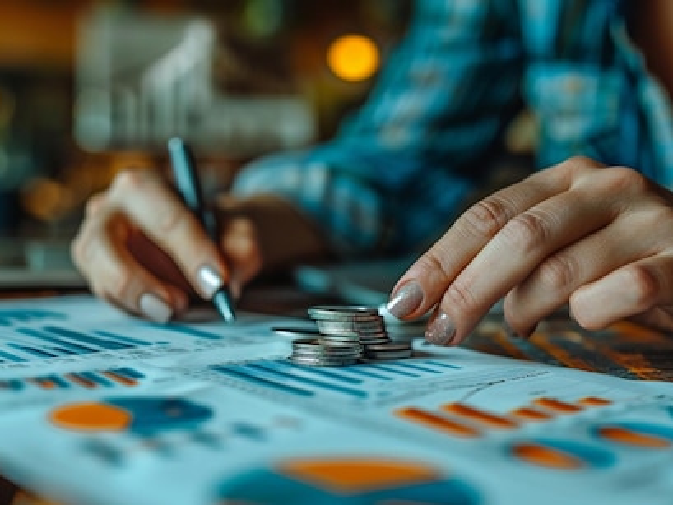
Looking through the camera, the black pen at (198, 211) is about 0.787 m away.
Point (558, 267) sits 0.619 m from the camera.
The black pen at (198, 211) and point (642, 148) sit about 0.380 m from each other.
The estimated depth of point (566, 81) from the camera is 1.063 m.
